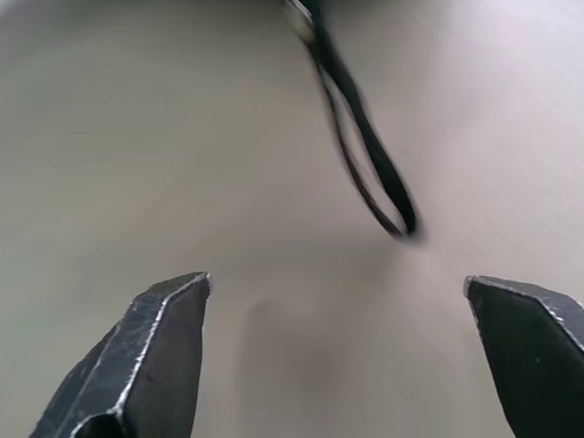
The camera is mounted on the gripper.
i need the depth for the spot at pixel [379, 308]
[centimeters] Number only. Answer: 11.1
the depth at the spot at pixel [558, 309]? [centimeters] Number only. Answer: 7.1
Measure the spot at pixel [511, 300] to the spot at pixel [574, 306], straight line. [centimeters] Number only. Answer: 1.2
